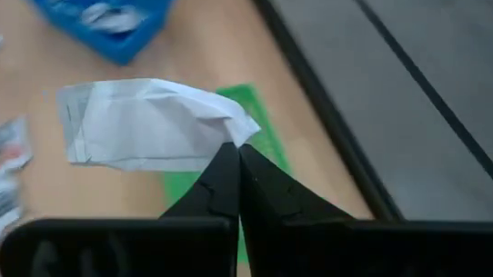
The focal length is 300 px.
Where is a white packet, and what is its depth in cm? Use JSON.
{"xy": [148, 123], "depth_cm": 12.7}
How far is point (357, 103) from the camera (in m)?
1.45
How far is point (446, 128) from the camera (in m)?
1.45
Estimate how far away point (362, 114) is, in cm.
142.5
